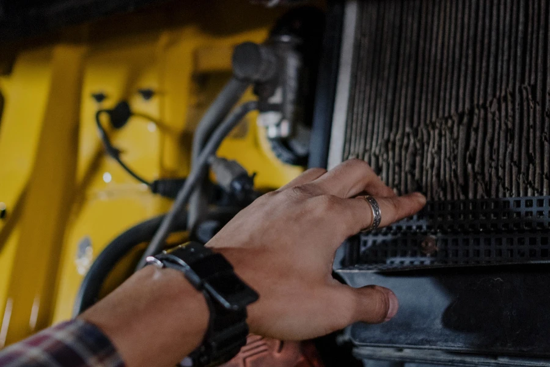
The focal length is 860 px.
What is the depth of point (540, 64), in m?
0.566
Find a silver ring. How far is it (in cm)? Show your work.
Position in the image: (374, 213)
Opposite edges: (371, 196), (374, 229)
Apparent span = sqrt((374 - 371)**2 + (229 - 196)**2) = 33 px
Real span ~ 2.1 cm
Depth = focal length * real span / apparent span = 860 * 2.1 / 33 = 54.7 cm
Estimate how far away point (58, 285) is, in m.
0.812
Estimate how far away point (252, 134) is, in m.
0.793
